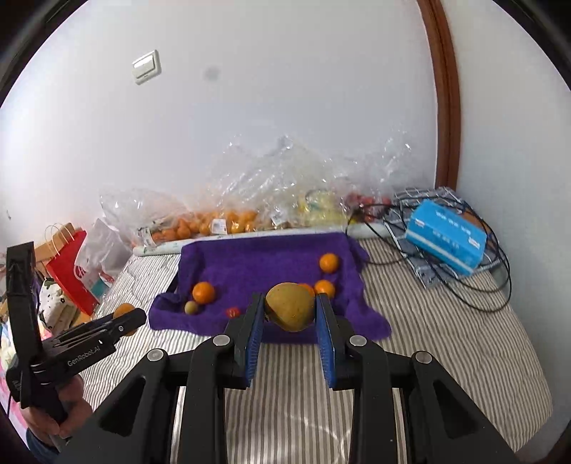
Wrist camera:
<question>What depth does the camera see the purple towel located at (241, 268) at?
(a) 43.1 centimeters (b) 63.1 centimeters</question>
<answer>a</answer>
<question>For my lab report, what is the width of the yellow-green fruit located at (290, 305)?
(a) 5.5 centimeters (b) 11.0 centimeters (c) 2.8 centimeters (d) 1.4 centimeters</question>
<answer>c</answer>
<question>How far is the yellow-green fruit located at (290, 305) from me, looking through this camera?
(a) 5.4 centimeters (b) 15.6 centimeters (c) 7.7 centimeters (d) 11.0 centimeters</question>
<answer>d</answer>
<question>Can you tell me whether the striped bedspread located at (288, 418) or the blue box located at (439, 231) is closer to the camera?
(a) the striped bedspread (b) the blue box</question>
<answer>a</answer>
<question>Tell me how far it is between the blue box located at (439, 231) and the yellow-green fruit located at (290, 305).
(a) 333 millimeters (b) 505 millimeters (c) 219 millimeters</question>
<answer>a</answer>
